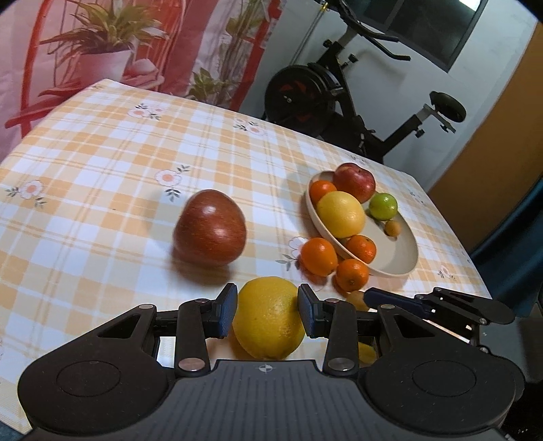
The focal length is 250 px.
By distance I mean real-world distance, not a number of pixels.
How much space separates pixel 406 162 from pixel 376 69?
609 mm

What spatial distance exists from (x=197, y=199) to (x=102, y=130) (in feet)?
0.771

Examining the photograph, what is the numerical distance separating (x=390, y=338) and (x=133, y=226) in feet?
0.722

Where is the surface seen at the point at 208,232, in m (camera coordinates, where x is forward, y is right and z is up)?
(0.179, -0.041, -0.002)

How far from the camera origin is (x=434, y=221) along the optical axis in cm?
50.9

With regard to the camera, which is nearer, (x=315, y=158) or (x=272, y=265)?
(x=272, y=265)

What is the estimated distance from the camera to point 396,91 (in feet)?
3.905

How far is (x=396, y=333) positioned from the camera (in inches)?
2.75

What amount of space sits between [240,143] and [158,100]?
7.53 inches

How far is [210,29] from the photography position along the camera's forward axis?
0.577 meters

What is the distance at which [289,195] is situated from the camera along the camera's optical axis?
340 millimetres

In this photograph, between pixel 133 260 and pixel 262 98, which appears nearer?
pixel 133 260

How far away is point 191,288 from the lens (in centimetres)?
19.9

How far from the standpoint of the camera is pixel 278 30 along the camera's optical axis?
3.929ft

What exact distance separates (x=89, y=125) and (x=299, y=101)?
127.0cm

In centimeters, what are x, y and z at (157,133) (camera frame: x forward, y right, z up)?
(32.5, -15.6, 14.0)

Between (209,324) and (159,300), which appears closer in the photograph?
(209,324)

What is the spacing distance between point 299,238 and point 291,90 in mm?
1321

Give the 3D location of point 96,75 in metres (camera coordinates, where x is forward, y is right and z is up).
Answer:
(0.390, -0.377, 0.344)

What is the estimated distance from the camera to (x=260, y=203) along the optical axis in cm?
30.5

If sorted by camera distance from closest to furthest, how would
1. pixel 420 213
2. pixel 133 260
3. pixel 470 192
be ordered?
pixel 133 260 → pixel 420 213 → pixel 470 192

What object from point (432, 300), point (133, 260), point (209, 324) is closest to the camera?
point (209, 324)

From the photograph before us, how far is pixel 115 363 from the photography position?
5.3 centimetres
